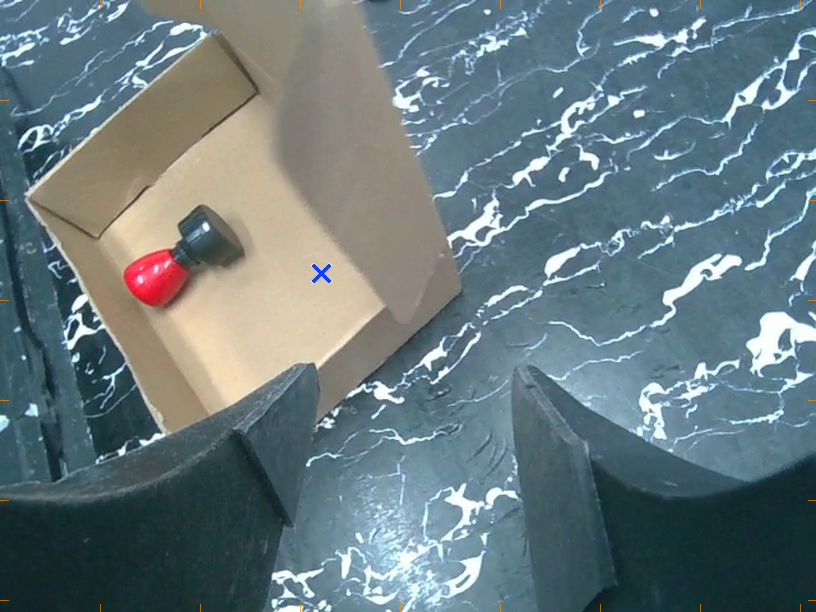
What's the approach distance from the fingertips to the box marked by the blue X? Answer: 18.8cm
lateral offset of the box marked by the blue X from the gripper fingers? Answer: 7.3cm to the left
